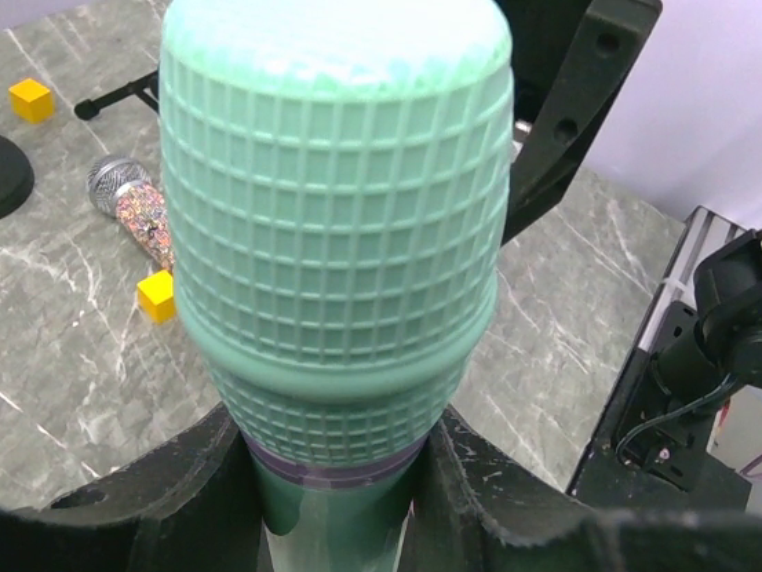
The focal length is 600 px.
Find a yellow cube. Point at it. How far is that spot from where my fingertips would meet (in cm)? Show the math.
Where the fingertips would meet: at (346, 390), depth ≈ 14.9 cm
Yellow cube: at (156, 297), depth ≈ 43.5 cm
Ahead = object depth − fingertip depth = 43.5 − 14.9 = 28.6 cm
Right of the fingertips ≈ -15.1 cm
Down from the fingertips ≈ -3.5 cm
Straight-line distance = √(ahead² + right² + down²) = √(28.6² + (-15.1)² + (-3.5)²) = 32.5 cm
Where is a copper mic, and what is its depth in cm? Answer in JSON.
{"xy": [132, 208], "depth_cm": 46.4}
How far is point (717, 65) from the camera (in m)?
0.611
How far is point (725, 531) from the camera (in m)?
0.033
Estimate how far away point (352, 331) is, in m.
0.068
